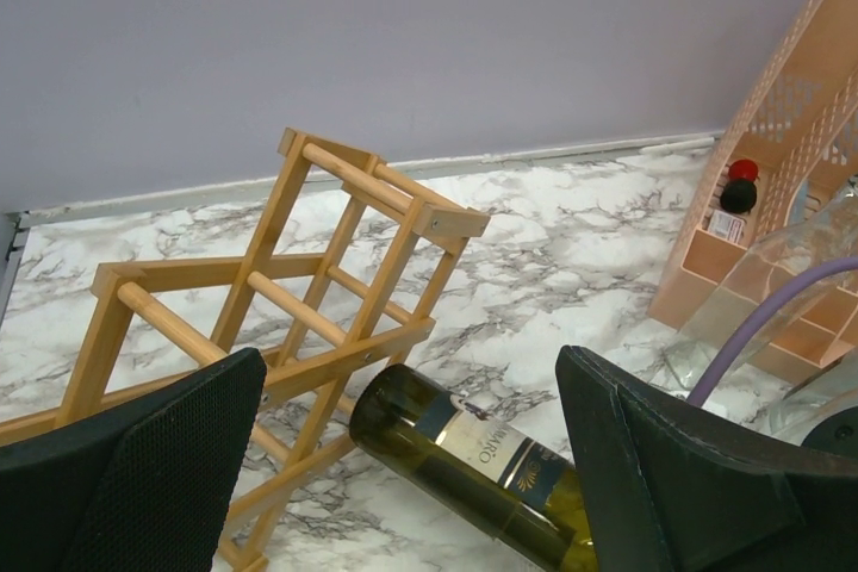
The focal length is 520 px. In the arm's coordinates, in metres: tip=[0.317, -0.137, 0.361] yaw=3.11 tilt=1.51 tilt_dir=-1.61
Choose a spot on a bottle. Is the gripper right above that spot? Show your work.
Bottle: pixel (484, 470)
Where the gripper would land: (402, 564)
Gap right in the image ≈ 0.052 m
Gap up in the image ≈ 0.035 m
Image right, in the arm's axes = (cos(yaw), sin(yaw)) = (cos(3.11), sin(3.11)) = (-1.000, 0.032)
Image up, in the arm's axes = (-sin(yaw), cos(yaw)) = (-0.032, -1.000)
Move = gap right * image right + gap up * image up = 0.052 * (-1.000, 0.032) + 0.035 * (-0.032, -1.000) = (-0.053, -0.033) m
Goal = tip + move = (0.317, -0.137) + (-0.053, -0.033) = (0.264, -0.170) m
Length of the move = sqrt((-0.053)^2 + (-0.033)^2) = 0.062 m
Lined up (within 0.02 m)? 0.062 >= 0.02, so no
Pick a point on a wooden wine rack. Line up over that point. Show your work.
Wooden wine rack: pixel (431, 219)
Where the gripper would land: (402, 564)
Gap right in the image ≈ 0.013 m
Gap up in the image ≈ 0.160 m
Image right, in the arm's axes = (cos(yaw), sin(yaw)) = (cos(3.11), sin(3.11)) = (-1.000, 0.032)
Image up, in the arm's axes = (-sin(yaw), cos(yaw)) = (-0.032, -1.000)
Move = gap right * image right + gap up * image up = 0.013 * (-1.000, 0.032) + 0.160 * (-0.032, -1.000) = (-0.018, -0.160) m
Goal = tip + move = (0.317, -0.137) + (-0.018, -0.160) = (0.299, -0.297) m
Length of the move = sqrt((-0.018)^2 + (-0.160)^2) = 0.161 m
Lined up to begin with (within 0.02 m)? 0.161 >= 0.02, so no
